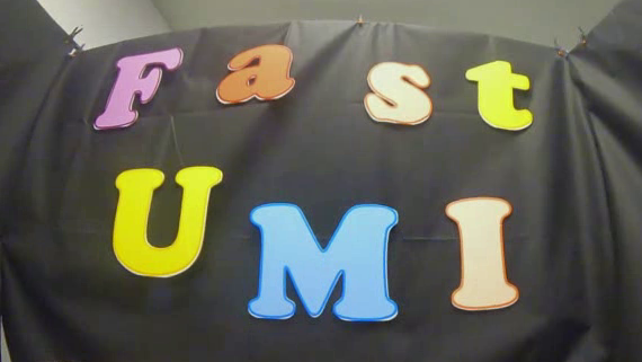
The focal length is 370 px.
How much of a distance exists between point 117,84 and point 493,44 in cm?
126.7

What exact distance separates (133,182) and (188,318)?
0.458 m

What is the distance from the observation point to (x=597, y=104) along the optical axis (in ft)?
2.639

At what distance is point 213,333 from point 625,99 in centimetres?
127.9

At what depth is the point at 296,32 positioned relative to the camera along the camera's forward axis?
42.91 inches

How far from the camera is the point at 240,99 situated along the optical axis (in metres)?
1.013

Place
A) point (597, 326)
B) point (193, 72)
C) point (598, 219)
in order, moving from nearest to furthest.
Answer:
point (597, 326) → point (598, 219) → point (193, 72)

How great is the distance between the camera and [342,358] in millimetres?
734

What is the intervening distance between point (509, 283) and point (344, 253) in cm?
40.2

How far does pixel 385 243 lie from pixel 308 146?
0.339 meters

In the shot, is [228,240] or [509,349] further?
[228,240]

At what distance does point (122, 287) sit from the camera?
0.848 m

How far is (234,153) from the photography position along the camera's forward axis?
37.00 inches

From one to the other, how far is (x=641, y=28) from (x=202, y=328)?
60.08 inches

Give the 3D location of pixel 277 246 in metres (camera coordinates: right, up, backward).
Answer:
(-0.104, -0.170, -0.833)

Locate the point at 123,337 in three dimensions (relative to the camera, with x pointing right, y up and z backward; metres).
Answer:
(-0.571, -0.442, -0.801)

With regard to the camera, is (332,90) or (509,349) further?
(332,90)

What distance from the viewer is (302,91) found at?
3.235ft

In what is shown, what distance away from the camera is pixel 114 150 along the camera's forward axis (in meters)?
0.994

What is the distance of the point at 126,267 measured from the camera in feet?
2.821

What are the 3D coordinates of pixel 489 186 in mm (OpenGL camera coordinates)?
(412, -6, -823)

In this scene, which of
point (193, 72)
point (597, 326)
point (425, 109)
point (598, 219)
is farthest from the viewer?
point (193, 72)
